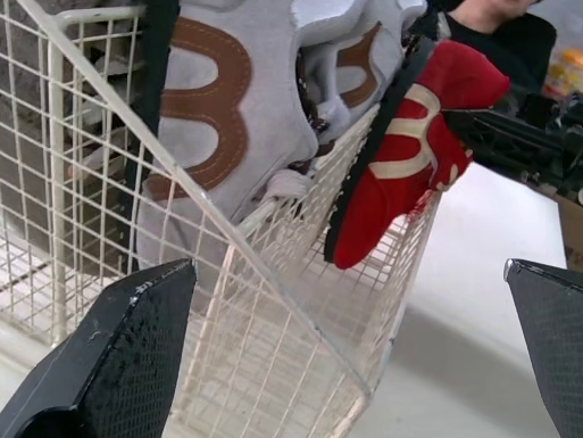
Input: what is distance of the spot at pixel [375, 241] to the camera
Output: 0.300 m.
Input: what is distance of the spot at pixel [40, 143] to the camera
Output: 0.159 m.
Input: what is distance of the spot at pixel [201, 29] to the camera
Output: 0.153 m.
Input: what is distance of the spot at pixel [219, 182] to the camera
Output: 0.166 m.
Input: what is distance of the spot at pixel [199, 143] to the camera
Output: 0.164 m.
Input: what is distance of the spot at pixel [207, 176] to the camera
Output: 0.166 m.
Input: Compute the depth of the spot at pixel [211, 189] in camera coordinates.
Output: 0.167 m.
